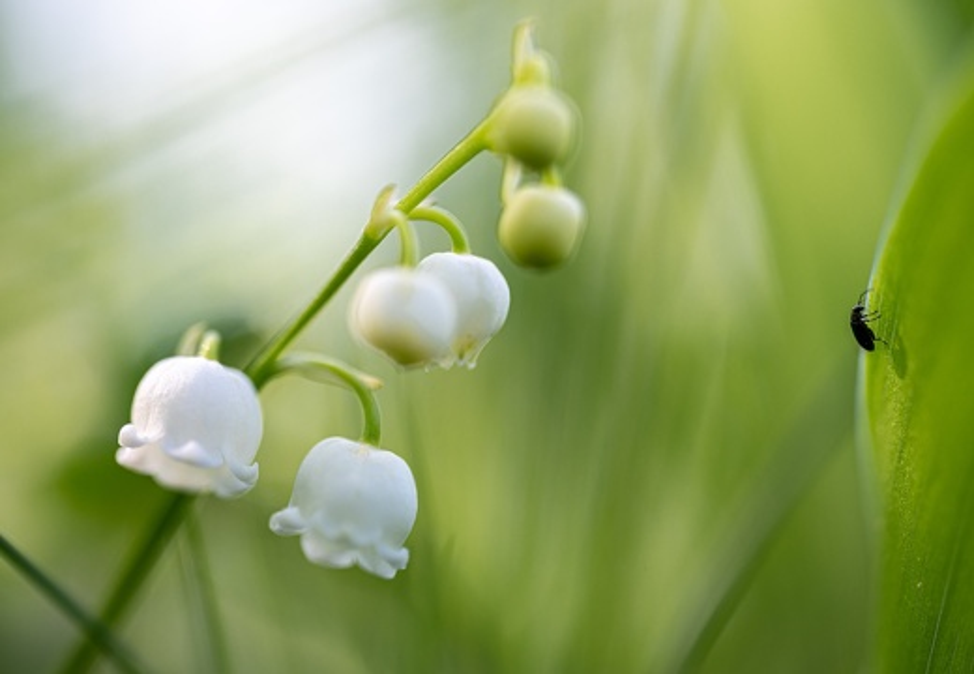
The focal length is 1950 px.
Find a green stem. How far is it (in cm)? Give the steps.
Pixel: (368, 248)
Edge pixels: (248, 375), (489, 117)
Apparent size = sqrt((489 - 248)^2 + (375 - 117)^2) = 353 px
True size ≈ 1.8 cm
Depth = focal length * true size / apparent size = 1950 * 1.8 / 353 = 9.9 cm
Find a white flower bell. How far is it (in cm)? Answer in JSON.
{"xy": [351, 508], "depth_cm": 10.4}
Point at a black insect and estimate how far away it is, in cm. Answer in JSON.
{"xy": [864, 324], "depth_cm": 10.7}
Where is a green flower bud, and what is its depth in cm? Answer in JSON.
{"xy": [542, 225], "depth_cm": 9.3}
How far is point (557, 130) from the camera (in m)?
0.091
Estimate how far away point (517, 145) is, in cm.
9.1
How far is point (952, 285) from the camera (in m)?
0.093
